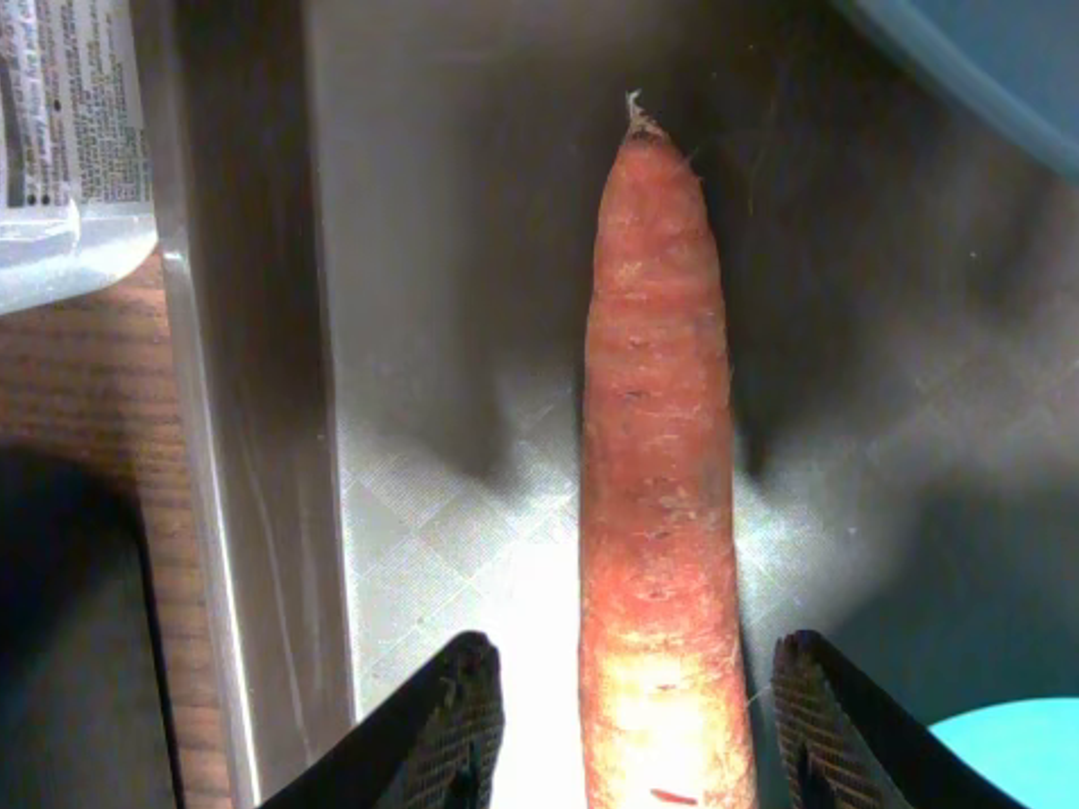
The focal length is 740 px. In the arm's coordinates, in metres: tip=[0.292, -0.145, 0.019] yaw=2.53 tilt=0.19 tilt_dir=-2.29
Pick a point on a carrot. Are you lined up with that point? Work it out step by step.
Carrot: pixel (663, 690)
Where the gripper would land: (623, 650)
Gap right in the picture: about 0.006 m
Gap up in the picture: about -0.005 m
Picture right, in the arm's axes = (cos(yaw), sin(yaw)) = (cos(2.53), sin(2.53)) = (-0.819, 0.574)
Picture up, in the arm's axes = (-sin(yaw), cos(yaw)) = (-0.574, -0.819)
Move = gap right * picture right + gap up * picture up = 0.006 * (-0.819, 0.574) + (-0.005) * (-0.574, -0.819) = (-0.002, 0.008) m
New position = tip + move = (0.292, -0.145) + (-0.002, 0.008) = (0.290, -0.137) m
Distance to move = sqrt((-0.002)^2 + 0.008^2) = 0.008 m
Lined up (within 0.02 m)? 0.008 < 0.02, so yes
